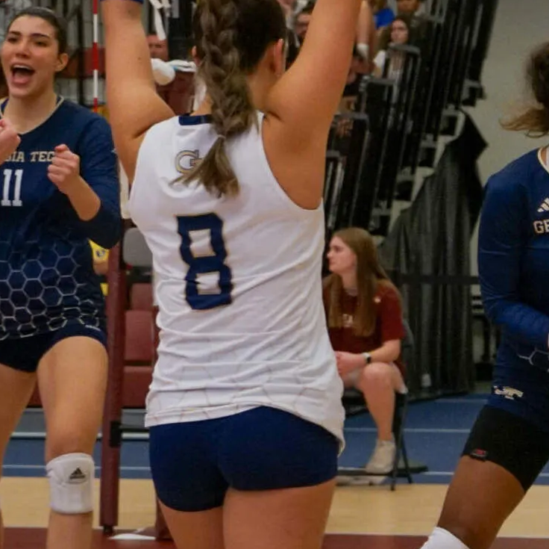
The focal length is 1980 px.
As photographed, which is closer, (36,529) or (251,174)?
(251,174)

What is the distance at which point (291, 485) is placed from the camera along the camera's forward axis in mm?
3246

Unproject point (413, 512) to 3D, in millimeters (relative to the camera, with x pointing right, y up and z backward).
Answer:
(643, -1096, -9177)

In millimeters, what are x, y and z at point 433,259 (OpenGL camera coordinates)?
(1229, 116, -15398)

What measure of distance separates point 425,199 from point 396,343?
5257 mm

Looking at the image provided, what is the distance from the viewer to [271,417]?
324cm

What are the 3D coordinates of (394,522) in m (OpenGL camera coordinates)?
(0.53, -1.10, -8.82)

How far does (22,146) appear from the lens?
561 centimetres

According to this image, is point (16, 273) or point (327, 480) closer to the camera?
point (327, 480)

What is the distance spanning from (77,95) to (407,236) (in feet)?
8.81

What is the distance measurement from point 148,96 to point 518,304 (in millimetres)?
1581

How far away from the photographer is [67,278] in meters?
5.62

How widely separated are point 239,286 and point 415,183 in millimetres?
13104

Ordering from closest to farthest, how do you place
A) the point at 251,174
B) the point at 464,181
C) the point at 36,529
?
the point at 251,174 → the point at 36,529 → the point at 464,181

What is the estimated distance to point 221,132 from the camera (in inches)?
129

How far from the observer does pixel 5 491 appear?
997 cm

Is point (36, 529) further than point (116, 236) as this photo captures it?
Yes

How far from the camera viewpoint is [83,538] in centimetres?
567

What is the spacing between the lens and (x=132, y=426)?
39.2 feet

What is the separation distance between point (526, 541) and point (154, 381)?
5.11m

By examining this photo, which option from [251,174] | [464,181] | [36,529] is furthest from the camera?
[464,181]

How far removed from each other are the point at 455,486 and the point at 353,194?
771cm

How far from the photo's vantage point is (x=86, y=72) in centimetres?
1444
